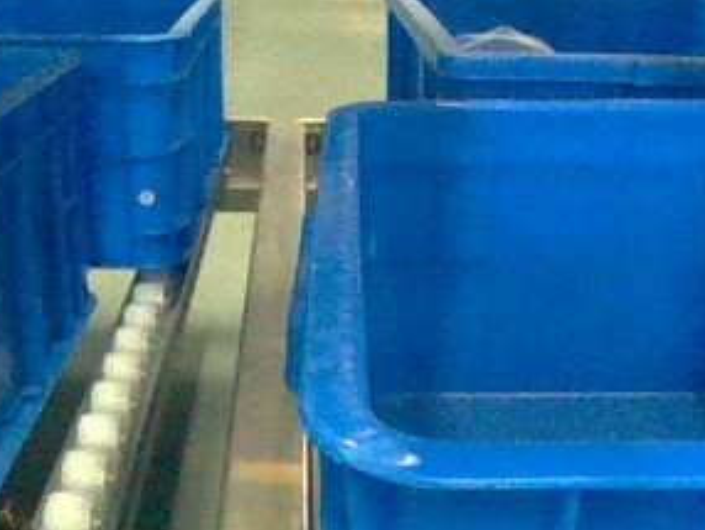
Estimate depth: the metal roller track located at [119, 486]. Reply in plain English. Looks like 477 mm.
Assess if the spot at [163, 321] is at a larger distance from the camera than the spot at [666, 400]. Return a boolean. true
Distance between the spot at [467, 321] and the metal roller track located at [119, 486] please
Reply in plain English. 192 mm
Find the depth of the spot at [506, 18]. Reply in plain English. Approximately 1011 mm.
Which one is closer up, the spot at [467, 321] or the spot at [319, 417]? Reply in plain English. Going with the spot at [319, 417].
Which is closer to the camera if you compare the spot at [321, 346] and the spot at [430, 173]? Reply in plain English. It looks like the spot at [321, 346] is nearer.
